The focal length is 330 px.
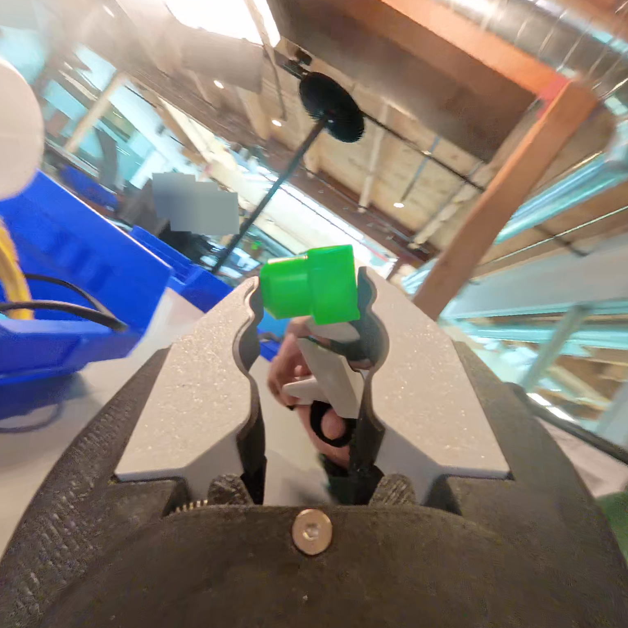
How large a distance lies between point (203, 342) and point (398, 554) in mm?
68

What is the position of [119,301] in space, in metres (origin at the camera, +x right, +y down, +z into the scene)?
(-0.153, -0.010, 0.258)

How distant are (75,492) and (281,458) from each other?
302 mm

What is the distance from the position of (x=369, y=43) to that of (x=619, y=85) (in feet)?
4.575

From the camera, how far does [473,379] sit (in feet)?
0.270

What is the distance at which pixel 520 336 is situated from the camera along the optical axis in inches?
172.97

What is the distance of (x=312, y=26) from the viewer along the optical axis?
2138 mm

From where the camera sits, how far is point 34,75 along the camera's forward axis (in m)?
4.417

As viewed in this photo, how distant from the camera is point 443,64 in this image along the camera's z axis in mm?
2050

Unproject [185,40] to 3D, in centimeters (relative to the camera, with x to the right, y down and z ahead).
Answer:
(-26.1, -55.9, 66.1)

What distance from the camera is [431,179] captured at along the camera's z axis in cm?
451.1

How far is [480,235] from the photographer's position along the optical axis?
179.4 cm

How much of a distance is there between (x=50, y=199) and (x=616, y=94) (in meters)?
2.191

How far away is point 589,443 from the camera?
626 mm

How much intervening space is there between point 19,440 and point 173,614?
7.26 inches

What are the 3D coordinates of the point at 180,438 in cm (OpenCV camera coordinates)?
(-2.8, 2.6, 6.8)

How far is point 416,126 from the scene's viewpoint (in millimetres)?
3756

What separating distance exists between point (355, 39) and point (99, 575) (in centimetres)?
277.0
